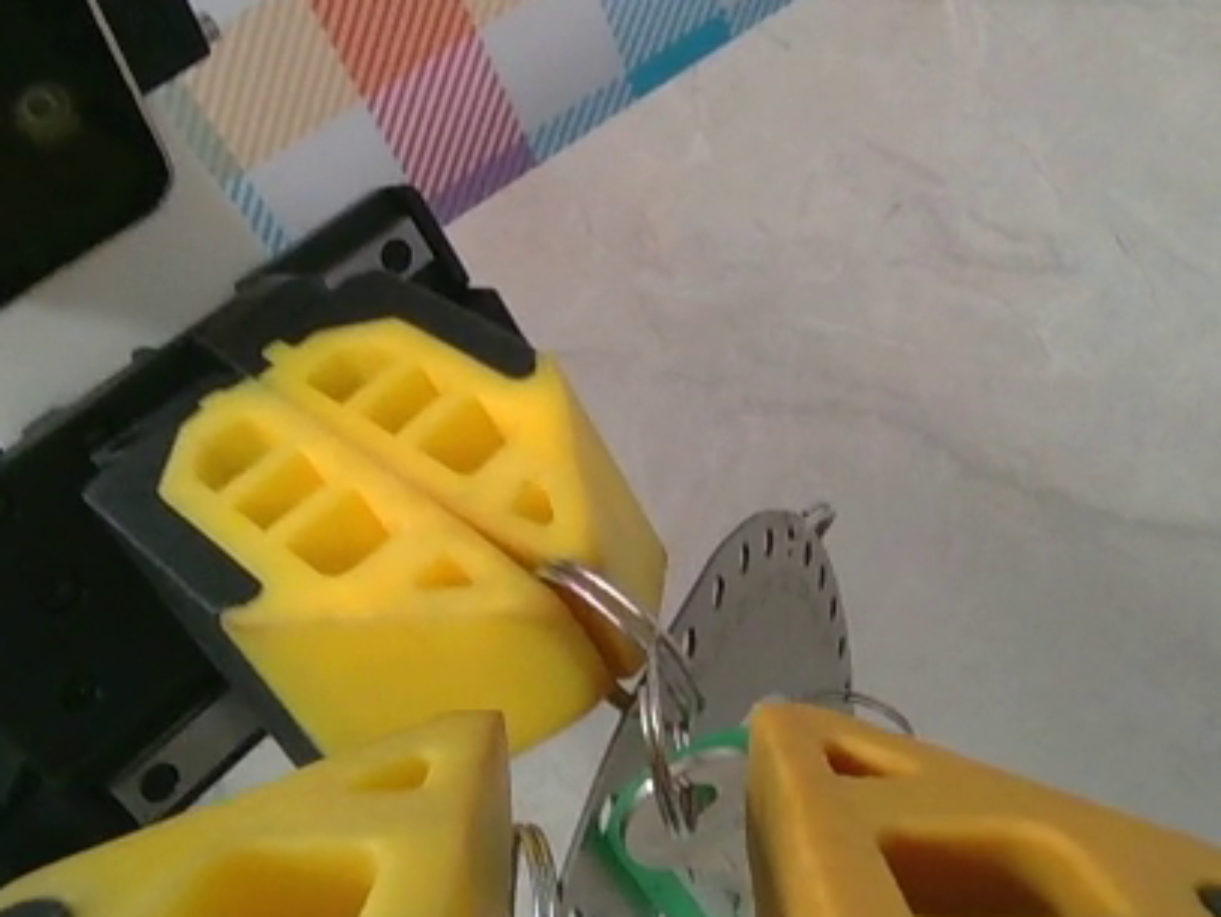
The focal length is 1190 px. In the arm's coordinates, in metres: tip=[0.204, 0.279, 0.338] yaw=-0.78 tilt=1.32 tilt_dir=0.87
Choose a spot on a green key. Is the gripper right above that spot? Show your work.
Green key: at (672, 843)
Where the gripper would land: below the image
Gap right in the image ≈ -0.004 m
Gap up in the image ≈ 0.009 m
Image right, in the arm's axes = (cos(yaw), sin(yaw)) = (cos(-0.78), sin(-0.78)) = (0.711, -0.703)
Image up, in the arm's axes = (-sin(yaw), cos(yaw)) = (0.703, 0.711)
Move = gap right × image right + gap up × image up = -0.004 × (0.711, -0.703) + 0.009 × (0.703, 0.711) = (0.003, 0.009) m
Target = tip + move = (0.204, 0.279) + (0.003, 0.009) = (0.207, 0.288) m
Distance to move = √(0.003² + 0.009²) = 0.009 m
Lined up (within 0.02 m)? 0.009 < 0.02, so yes
